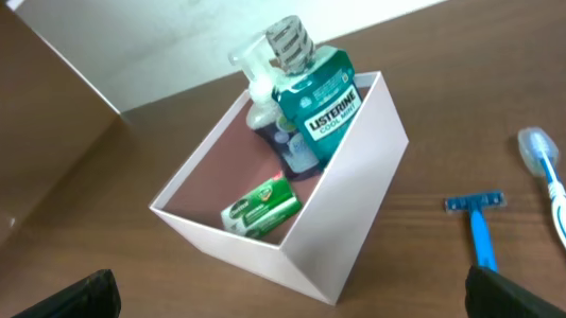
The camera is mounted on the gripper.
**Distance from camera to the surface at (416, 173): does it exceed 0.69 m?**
no

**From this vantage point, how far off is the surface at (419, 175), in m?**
0.333 m

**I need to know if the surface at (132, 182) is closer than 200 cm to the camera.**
yes

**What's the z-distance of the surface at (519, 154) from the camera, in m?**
0.294 m

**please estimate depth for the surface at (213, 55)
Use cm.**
78.9 cm

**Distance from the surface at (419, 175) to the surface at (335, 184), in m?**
0.113 m

